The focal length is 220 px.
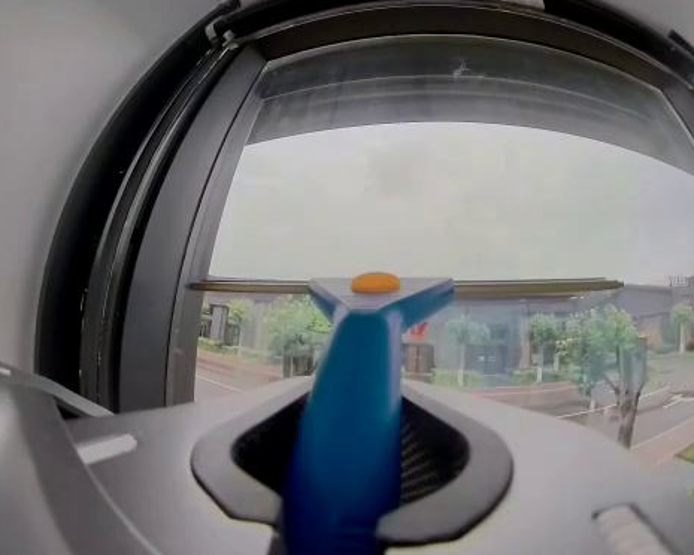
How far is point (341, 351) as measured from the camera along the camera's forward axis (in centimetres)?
8.5

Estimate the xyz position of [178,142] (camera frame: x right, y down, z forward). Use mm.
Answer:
(-178, -139, 183)

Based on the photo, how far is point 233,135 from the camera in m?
0.26

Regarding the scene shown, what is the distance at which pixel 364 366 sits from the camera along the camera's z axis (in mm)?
78

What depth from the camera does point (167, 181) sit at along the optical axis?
17.9cm

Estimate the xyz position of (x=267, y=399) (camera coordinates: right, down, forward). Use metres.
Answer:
(-0.030, 0.046, 0.078)

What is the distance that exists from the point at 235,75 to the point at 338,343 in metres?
0.37

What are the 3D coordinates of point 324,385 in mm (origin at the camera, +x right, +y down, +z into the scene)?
(-8, 39, 77)

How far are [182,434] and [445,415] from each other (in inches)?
2.97

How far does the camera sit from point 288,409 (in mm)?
74

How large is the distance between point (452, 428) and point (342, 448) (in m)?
0.03

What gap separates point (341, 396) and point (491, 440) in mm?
49

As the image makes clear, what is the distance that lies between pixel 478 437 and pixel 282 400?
0.218 ft

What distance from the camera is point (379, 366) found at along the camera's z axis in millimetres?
78

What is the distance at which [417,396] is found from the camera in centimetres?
7.4

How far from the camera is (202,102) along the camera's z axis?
197 millimetres

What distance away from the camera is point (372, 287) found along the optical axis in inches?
4.60

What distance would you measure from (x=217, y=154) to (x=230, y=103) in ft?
0.26
